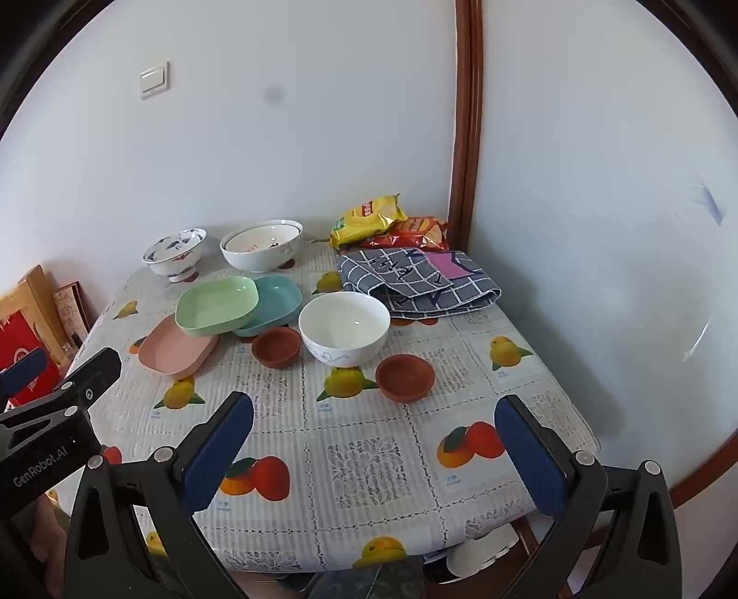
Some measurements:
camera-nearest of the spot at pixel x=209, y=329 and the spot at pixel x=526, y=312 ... spot at pixel x=209, y=329
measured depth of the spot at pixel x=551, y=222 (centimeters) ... 46.2
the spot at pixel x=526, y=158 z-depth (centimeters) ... 48.0
